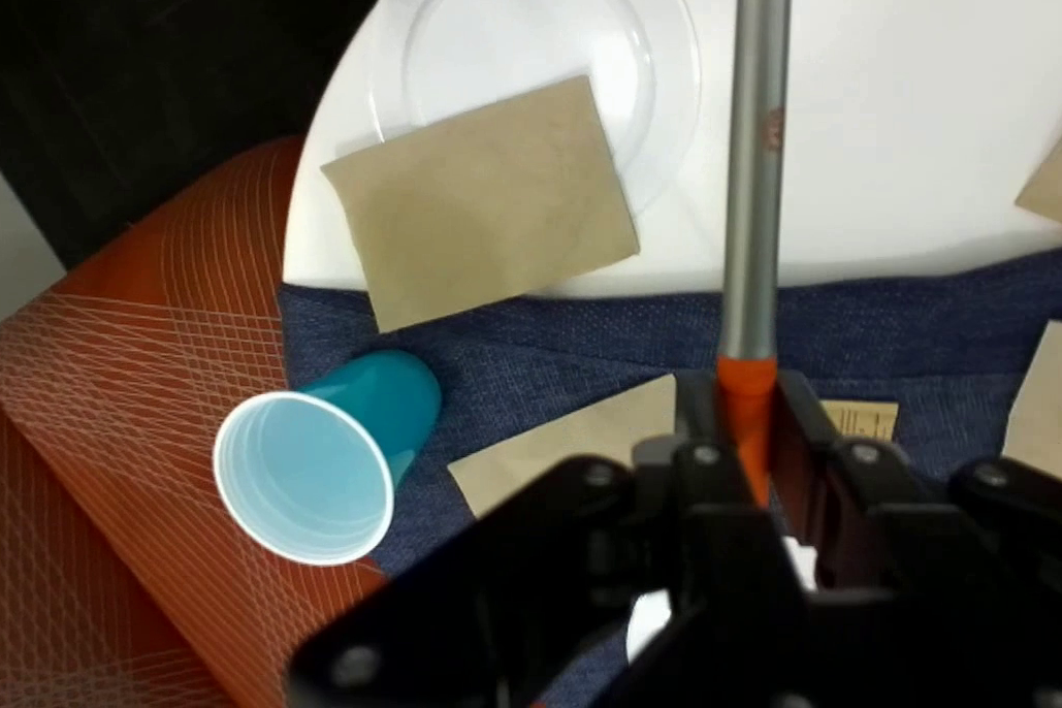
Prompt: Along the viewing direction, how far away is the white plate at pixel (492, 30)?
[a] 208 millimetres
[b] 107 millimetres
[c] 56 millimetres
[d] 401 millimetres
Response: d

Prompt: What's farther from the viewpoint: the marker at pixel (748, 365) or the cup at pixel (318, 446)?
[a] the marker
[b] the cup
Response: b

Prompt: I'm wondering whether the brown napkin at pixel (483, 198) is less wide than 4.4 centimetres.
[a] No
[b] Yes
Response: a

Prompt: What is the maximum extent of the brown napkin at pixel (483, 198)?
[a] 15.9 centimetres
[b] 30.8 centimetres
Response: a

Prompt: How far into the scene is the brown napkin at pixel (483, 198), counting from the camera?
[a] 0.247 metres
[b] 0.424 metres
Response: b

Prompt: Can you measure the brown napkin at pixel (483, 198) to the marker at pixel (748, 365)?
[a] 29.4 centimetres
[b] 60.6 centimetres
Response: a

